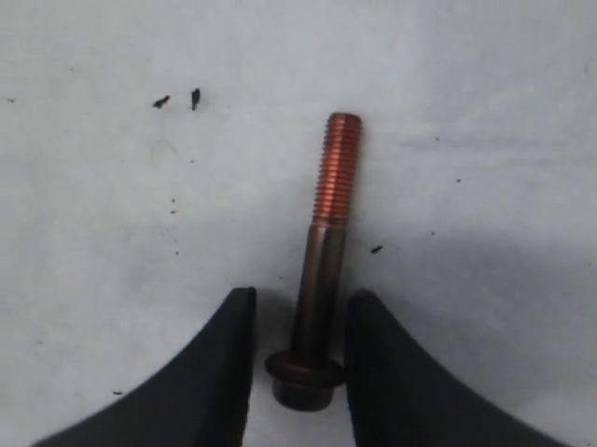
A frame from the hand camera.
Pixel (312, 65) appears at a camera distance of 12 centimetres.
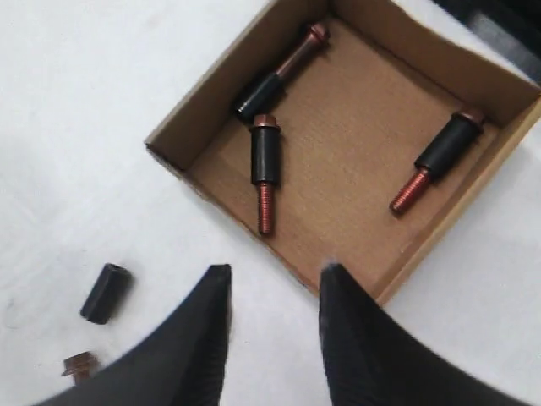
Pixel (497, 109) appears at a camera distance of 25 centimetres.
